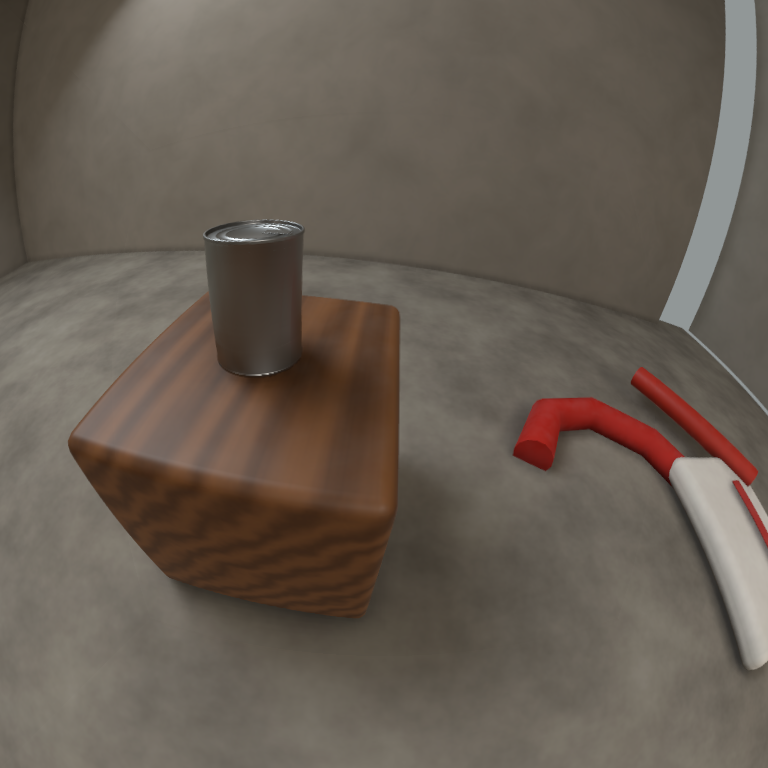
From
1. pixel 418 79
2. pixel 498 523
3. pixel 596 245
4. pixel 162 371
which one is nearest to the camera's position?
pixel 162 371

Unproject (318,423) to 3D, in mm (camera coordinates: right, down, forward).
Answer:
(-53, 32, 275)

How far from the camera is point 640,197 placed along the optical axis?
1.269 metres

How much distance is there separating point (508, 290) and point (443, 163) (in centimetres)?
67.5

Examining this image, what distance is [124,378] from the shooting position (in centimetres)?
28.2

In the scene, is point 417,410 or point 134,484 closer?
point 134,484

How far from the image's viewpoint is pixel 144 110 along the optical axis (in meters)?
1.077

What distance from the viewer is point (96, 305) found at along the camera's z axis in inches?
39.87

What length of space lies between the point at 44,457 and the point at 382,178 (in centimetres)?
158.1

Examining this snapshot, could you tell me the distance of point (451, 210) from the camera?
144.7 centimetres

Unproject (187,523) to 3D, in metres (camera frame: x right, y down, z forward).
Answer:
(-0.172, 0.122, 0.252)

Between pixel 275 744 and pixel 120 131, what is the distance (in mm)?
2382

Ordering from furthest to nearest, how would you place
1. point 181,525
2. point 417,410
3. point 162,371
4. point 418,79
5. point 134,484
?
point 418,79 → point 417,410 → point 162,371 → point 181,525 → point 134,484

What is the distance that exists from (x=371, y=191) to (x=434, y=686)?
5.496 feet

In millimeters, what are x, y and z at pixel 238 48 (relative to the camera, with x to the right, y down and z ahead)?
(-669, -1541, 951)

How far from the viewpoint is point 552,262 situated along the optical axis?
155.4cm

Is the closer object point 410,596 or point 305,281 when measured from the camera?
point 410,596

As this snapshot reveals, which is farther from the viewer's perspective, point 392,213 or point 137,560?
point 392,213

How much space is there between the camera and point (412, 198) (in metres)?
1.424

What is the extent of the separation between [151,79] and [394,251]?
1.646 m

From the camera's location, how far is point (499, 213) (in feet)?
4.709

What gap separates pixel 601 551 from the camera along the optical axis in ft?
1.646

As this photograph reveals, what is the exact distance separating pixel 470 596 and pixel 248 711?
35.2cm
